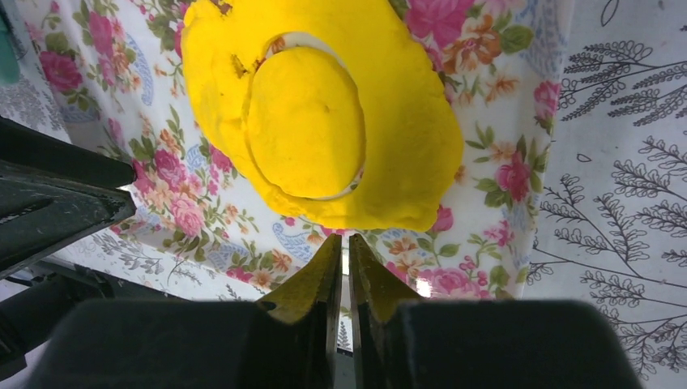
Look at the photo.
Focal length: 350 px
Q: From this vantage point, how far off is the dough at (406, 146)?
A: 13.2 cm.
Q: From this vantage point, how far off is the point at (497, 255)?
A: 14.2 cm.
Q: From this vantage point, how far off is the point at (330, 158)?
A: 14.8 cm.
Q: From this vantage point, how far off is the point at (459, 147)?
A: 12.8 cm.
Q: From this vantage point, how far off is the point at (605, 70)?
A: 10.3 cm.
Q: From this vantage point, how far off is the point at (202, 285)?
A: 26.9 cm.
